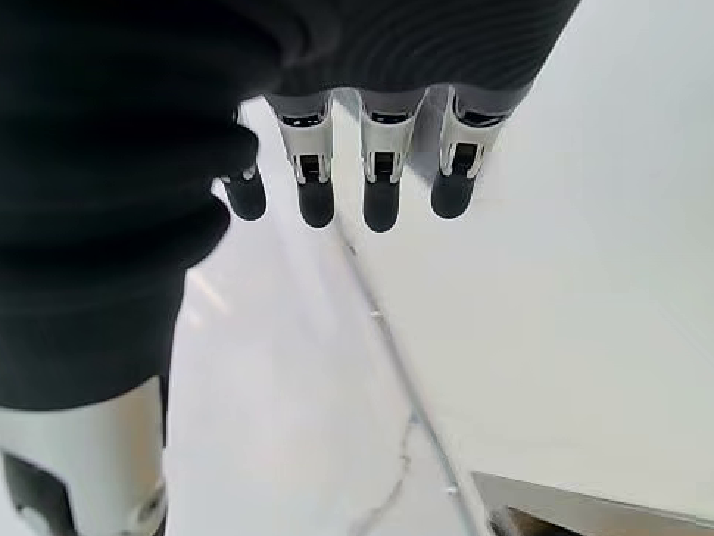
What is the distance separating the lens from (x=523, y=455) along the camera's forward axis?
41.0 centimetres

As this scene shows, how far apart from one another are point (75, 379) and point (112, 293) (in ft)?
0.045

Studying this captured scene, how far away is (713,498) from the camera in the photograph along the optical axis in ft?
0.684

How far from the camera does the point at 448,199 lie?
163 mm

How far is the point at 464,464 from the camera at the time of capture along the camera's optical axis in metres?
0.538

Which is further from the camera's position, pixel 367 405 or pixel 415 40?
pixel 367 405

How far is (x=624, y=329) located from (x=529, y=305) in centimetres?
8.8

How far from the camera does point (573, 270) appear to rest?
261 millimetres

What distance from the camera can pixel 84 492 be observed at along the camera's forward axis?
66 mm

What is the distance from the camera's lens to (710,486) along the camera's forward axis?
0.208m

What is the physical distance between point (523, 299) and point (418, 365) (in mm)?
272

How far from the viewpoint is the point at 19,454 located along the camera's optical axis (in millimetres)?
63

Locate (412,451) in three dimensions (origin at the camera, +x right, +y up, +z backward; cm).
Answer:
(6.7, -22.3, -55.2)

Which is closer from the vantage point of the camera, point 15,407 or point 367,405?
point 15,407

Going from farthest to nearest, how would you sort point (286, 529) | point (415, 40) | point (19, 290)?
point (286, 529), point (415, 40), point (19, 290)

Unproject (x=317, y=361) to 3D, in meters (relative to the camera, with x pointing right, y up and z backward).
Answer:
(-0.051, -0.120, -0.581)

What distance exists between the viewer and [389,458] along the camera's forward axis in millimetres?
550

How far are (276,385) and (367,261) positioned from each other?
0.655 feet

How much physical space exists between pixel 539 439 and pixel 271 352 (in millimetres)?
334

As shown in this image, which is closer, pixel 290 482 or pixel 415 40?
pixel 415 40

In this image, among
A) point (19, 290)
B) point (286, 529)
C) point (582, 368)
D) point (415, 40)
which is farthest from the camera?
point (286, 529)

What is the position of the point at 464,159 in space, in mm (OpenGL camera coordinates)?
(33, 33, -147)
